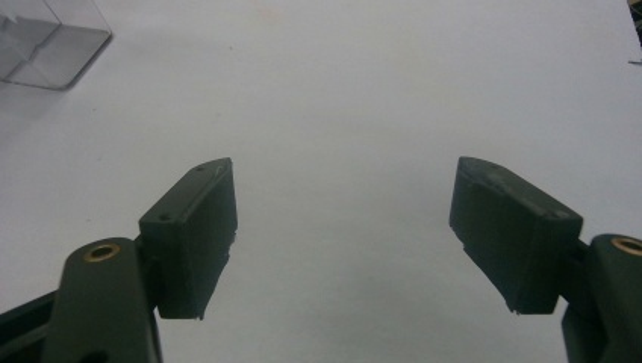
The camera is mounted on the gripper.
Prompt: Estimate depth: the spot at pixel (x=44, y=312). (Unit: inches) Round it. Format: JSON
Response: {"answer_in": 2}

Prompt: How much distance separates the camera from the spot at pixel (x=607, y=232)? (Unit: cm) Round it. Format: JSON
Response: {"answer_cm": 15}

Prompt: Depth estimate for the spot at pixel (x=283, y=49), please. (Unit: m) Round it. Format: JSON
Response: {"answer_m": 0.22}

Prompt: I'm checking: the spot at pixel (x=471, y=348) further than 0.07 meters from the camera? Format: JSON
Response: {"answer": true}

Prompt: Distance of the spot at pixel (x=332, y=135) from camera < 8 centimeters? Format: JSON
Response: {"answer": false}

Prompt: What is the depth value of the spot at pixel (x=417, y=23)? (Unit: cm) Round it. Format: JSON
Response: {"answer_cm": 23}

